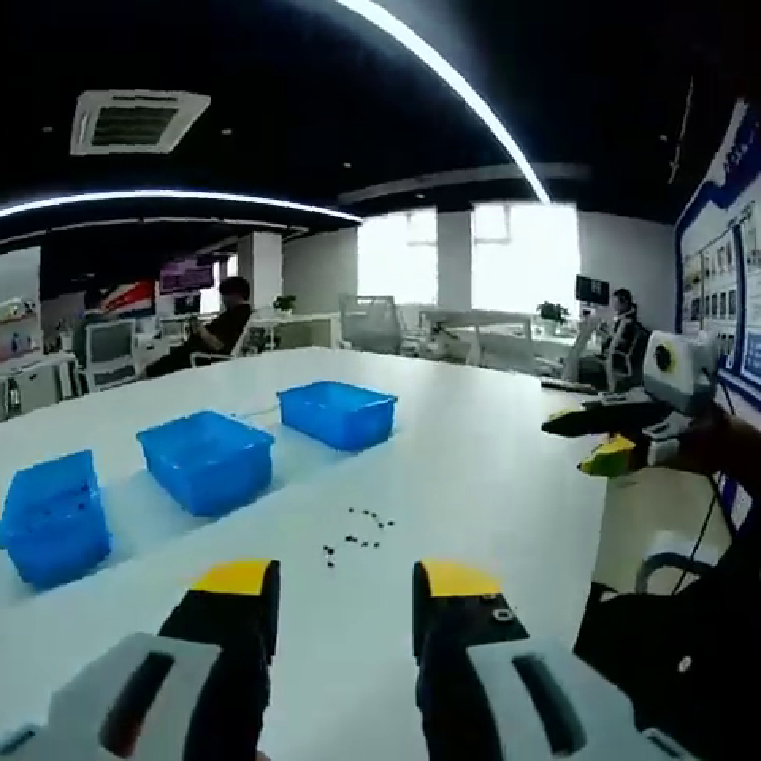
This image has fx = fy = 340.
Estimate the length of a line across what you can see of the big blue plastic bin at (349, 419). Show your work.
Physical span ≈ 17.8 cm
Opposite edges: (279, 401), (390, 428)
Apparent span = √((390 - 279)² + (428 - 401)²) = 114 px
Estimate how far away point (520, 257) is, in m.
3.751
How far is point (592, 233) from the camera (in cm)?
297.3
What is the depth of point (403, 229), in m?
4.444
